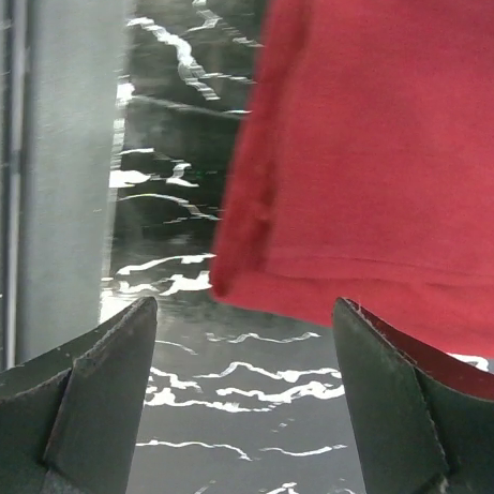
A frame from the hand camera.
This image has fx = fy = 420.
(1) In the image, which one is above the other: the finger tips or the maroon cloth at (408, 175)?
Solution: In the image, the maroon cloth at (408, 175) is above the finger tips.
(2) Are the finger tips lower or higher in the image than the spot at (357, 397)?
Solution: In the image, the finger tips appear higher than the spot at (357, 397).
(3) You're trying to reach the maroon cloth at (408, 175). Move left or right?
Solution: Right!
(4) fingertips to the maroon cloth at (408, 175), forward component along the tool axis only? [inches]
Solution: The maroon cloth at (408, 175): 2.7 inches.
